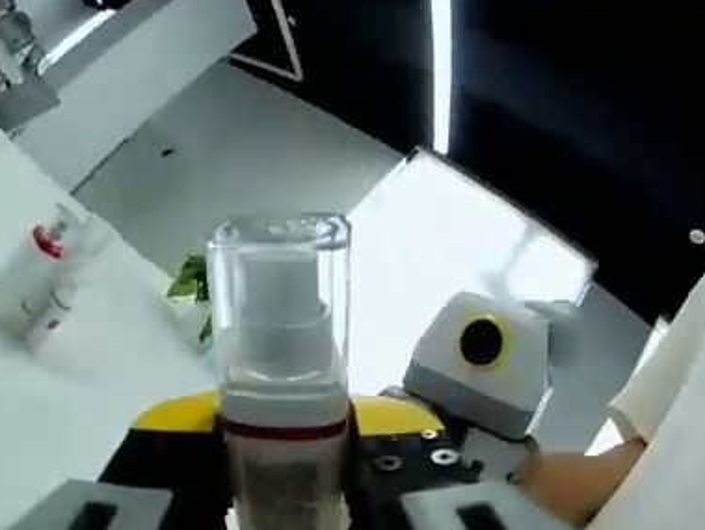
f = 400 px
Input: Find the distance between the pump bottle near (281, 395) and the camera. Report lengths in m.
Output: 0.08 meters
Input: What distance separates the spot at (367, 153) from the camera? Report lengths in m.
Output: 3.16 meters
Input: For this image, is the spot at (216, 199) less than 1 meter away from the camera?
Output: No
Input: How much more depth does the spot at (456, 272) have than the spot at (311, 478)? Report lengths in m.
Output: 2.59 meters
